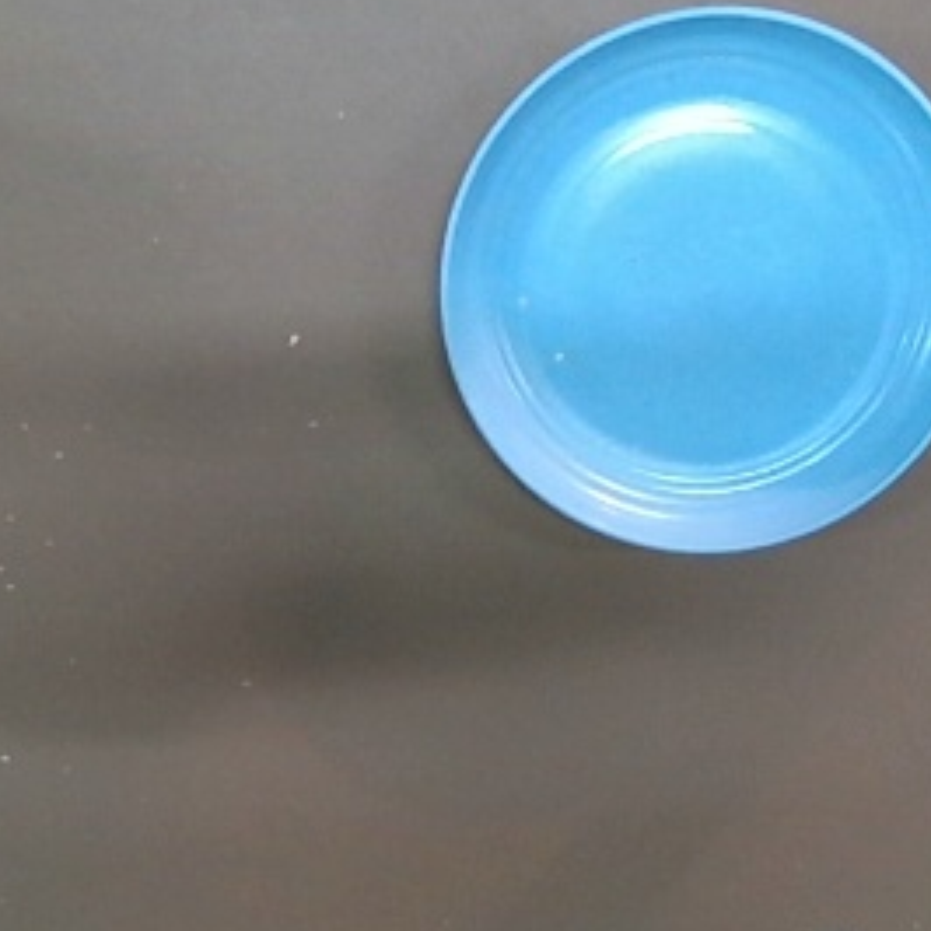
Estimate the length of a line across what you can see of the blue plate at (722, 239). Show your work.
Physical size ≈ 19.8 cm
Edges: (715, 8), (715, 551)
Apparent size = 551 − 8 = 543 px
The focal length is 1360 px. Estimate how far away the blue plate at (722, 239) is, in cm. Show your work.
Depth = focal length × physical size / apparent size = 1360 × 19.8 / 543 = 49.6 cm
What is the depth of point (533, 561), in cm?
53.9
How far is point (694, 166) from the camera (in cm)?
49.4
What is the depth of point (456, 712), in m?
0.555
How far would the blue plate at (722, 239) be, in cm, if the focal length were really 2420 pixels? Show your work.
Depth = focal length × physical size / apparent size = 2420 × 19.8 / 543 = 88.2 cm
